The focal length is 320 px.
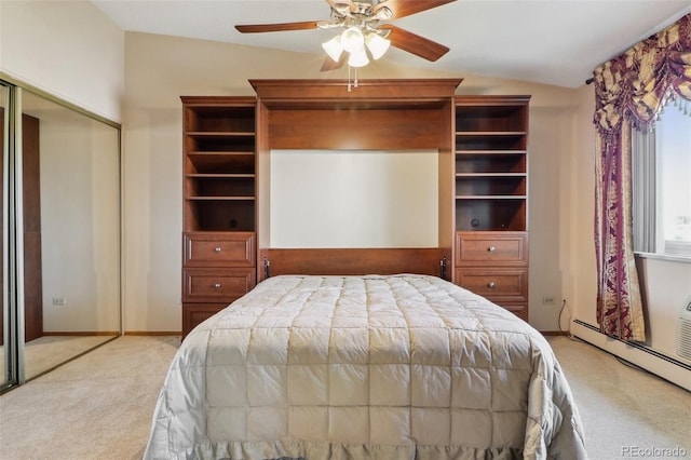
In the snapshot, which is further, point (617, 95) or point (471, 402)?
point (617, 95)

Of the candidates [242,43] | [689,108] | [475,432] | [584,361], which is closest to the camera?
[475,432]

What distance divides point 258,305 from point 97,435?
1112mm

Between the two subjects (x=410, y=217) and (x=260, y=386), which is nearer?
(x=260, y=386)

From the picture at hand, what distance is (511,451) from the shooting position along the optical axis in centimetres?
131

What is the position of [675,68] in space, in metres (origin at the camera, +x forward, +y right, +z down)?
(2.08, 2.12, -1.04)

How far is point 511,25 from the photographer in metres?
2.46

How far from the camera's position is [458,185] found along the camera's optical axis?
3271mm

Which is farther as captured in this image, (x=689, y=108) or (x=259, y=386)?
(x=689, y=108)

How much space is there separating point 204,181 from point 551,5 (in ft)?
10.5

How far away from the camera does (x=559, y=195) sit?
331 centimetres

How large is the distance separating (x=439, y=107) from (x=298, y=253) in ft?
6.39

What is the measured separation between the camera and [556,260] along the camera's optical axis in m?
3.32

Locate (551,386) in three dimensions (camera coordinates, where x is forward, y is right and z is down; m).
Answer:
(1.28, 0.81, 0.62)

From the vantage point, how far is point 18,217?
2.33 m

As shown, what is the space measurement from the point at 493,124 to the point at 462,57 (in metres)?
0.70

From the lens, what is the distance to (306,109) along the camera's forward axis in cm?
314

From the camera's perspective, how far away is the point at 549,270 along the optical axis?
3.32 metres

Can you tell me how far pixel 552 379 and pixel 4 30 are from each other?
149 inches

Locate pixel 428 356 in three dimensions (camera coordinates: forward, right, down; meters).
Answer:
(1.33, 0.34, 0.52)

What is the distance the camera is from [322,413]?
1330 millimetres

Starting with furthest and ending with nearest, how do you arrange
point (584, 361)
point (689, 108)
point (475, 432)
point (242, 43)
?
point (242, 43) > point (584, 361) > point (689, 108) > point (475, 432)

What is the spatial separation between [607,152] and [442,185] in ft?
4.38
